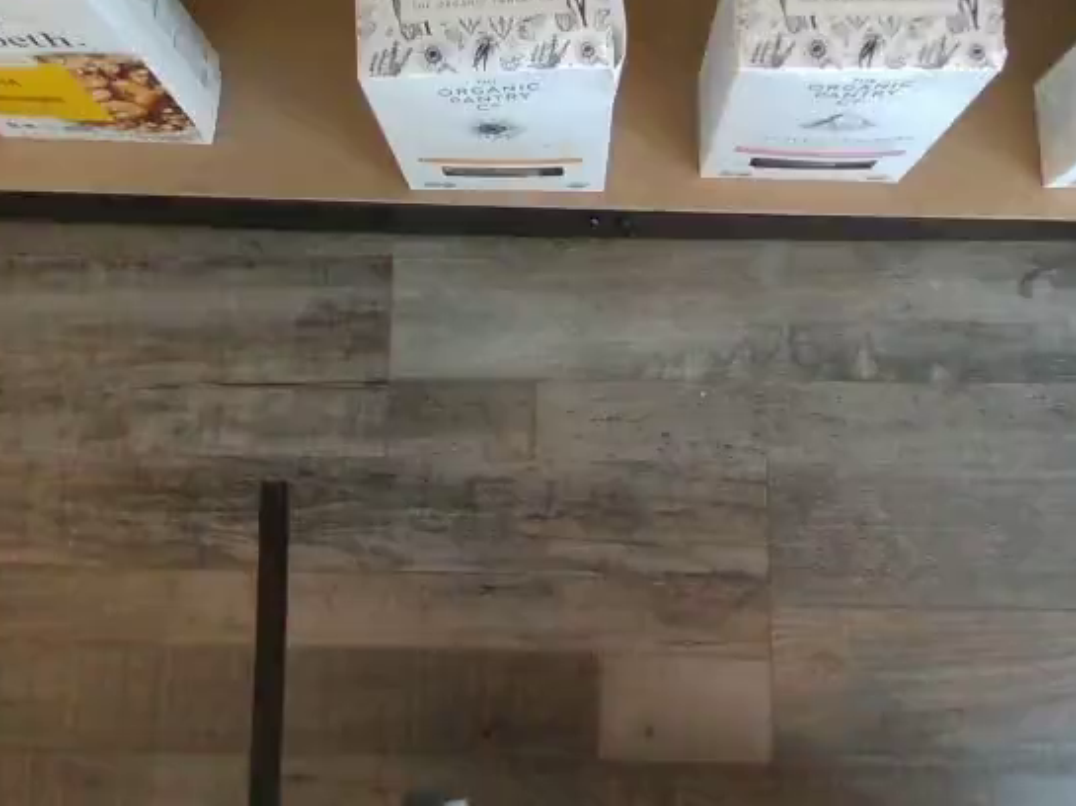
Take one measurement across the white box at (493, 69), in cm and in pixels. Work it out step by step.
True size ≈ 12.0 cm
Edges: (360, 69), (620, 69)
Apparent size = 620 − 360 = 260 px
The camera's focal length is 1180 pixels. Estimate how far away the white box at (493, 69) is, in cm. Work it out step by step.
Depth = focal length × true size / apparent size = 1180 × 12.0 / 260 = 54.5 cm
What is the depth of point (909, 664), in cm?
73.8
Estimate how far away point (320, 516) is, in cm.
76.5
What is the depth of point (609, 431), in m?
0.770
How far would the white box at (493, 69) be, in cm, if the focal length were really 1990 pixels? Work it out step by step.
Depth = focal length × true size / apparent size = 1990 × 12.0 / 260 = 91.8 cm
